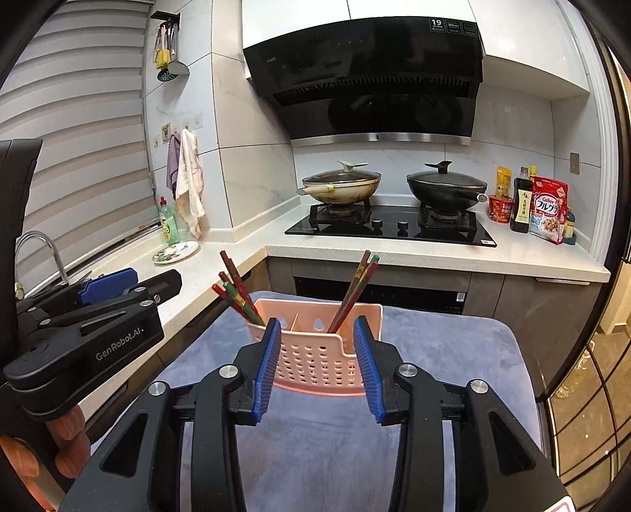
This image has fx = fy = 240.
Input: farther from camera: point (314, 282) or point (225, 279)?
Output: point (314, 282)
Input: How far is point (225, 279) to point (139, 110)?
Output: around 113.1 cm
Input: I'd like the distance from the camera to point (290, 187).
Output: around 125.3 cm
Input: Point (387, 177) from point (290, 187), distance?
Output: around 51.0 cm
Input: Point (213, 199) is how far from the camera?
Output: around 83.4 cm
